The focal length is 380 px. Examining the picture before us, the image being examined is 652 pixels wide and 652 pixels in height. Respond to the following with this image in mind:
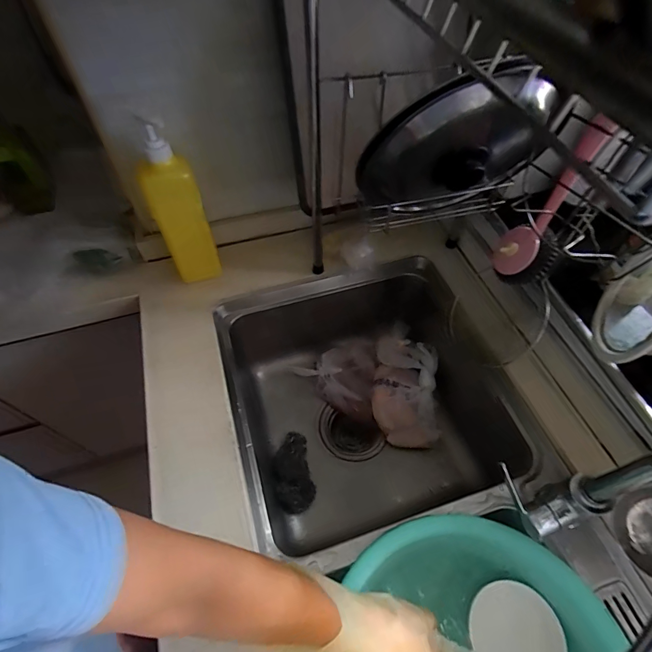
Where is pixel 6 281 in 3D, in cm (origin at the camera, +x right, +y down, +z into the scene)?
(-50.1, -7.0, 59.6)

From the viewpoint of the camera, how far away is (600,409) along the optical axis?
1.717ft

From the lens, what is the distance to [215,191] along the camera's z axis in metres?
0.81

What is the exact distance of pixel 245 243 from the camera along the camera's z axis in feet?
2.39

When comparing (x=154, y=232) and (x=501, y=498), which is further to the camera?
(x=154, y=232)

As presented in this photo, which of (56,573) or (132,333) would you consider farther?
(132,333)

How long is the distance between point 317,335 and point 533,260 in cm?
42.6

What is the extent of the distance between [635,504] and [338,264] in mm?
515

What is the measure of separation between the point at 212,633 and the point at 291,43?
23.60 inches

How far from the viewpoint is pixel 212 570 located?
0.27 m

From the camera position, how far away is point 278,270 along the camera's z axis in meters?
0.69

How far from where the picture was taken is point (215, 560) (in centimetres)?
27.7

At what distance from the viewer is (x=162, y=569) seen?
252 mm

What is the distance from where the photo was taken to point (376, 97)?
0.47 meters

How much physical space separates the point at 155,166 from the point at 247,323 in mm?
296

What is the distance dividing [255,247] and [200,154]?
0.20m

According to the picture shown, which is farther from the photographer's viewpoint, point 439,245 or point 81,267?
point 439,245

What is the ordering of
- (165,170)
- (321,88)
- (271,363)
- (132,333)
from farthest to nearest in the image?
(271,363) > (132,333) > (165,170) > (321,88)

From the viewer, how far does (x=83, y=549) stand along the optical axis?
20.7 cm

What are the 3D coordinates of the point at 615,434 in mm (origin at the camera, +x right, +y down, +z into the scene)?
(387, 146, 509)

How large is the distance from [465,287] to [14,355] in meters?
0.84

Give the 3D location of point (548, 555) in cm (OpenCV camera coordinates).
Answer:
(27.2, 28.1, 46.5)

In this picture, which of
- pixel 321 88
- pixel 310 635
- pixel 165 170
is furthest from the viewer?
pixel 165 170
